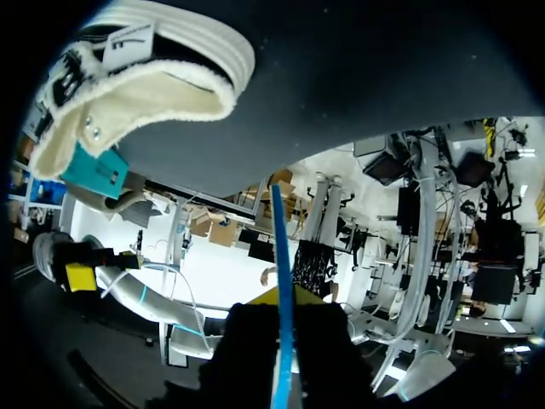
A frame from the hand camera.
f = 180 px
(1) Say which is more distant from the camera: the spot at (x=380, y=251) or the spot at (x=306, y=210).
A) the spot at (x=306, y=210)
B) the spot at (x=380, y=251)
Solution: B) the spot at (x=380, y=251)
(2) Tell me: the spot at (x=323, y=91) or the spot at (x=381, y=223), which is nearer the camera?
A) the spot at (x=381, y=223)
B) the spot at (x=323, y=91)
Solution: B) the spot at (x=323, y=91)
(3) Determine whether the spot at (x=322, y=249) or the spot at (x=427, y=143) is closer to the camera.
A) the spot at (x=427, y=143)
B) the spot at (x=322, y=249)
Solution: A) the spot at (x=427, y=143)
(4) How far away does the spot at (x=261, y=261) sit from the point where this was shot?
A) 3.70 m
B) 0.99 m
C) 1.92 m
Solution: A) 3.70 m
(5) What is the true 3D distance from the spot at (x=381, y=223) to the spot at (x=323, y=91)?
A) 5.47 m
B) 3.53 m
C) 2.28 m
D) 8.48 m
Solution: B) 3.53 m
